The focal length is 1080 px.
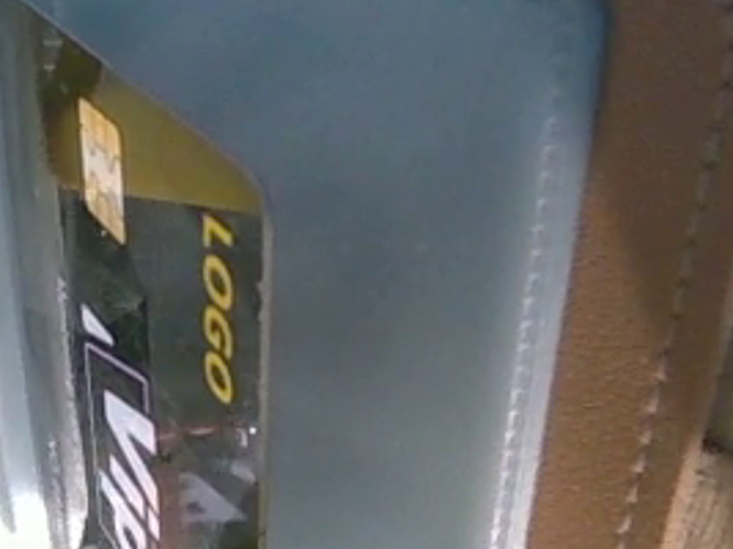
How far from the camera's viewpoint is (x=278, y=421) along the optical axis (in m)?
0.106

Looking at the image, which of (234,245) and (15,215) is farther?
(15,215)

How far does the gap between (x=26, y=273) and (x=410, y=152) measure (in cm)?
5.6

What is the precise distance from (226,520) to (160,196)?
0.094ft

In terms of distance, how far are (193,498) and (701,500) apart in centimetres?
4.3

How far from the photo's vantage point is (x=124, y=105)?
9.5 centimetres

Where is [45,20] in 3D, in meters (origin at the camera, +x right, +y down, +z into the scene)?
(-0.032, -0.025, 0.102)

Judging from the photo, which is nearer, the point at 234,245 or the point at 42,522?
the point at 234,245

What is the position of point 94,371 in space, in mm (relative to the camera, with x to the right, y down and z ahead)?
(-29, 10, 112)

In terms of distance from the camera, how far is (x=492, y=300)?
0.286 feet

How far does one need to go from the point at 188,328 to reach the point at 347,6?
3.1cm

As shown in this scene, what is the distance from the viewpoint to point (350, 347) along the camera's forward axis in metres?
0.097

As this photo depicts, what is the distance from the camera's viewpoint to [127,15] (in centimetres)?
9.5

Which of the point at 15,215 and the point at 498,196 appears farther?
the point at 15,215

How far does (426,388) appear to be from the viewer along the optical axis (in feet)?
0.310

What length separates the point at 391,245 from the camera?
0.090 m

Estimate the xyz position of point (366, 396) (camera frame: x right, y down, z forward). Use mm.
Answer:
(0, 11, 99)

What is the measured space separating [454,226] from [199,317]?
0.023 meters

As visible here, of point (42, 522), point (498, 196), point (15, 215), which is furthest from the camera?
point (42, 522)

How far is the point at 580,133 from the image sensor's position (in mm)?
79

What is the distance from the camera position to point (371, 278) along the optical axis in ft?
0.303

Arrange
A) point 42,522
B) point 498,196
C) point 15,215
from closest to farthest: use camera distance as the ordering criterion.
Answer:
1. point 498,196
2. point 15,215
3. point 42,522
